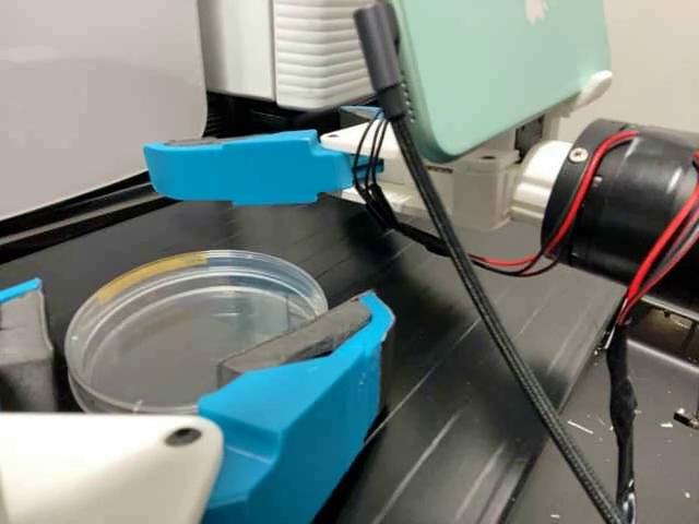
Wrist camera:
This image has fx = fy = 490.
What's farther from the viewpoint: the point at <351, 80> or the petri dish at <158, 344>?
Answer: the point at <351, 80>
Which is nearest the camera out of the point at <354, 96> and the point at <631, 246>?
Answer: the point at <631, 246>
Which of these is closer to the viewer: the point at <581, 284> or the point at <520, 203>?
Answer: the point at <520, 203>
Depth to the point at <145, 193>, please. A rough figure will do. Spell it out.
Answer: three hundred twenty-four millimetres
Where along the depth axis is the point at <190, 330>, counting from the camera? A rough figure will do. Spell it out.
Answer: one hundred ninety-three millimetres
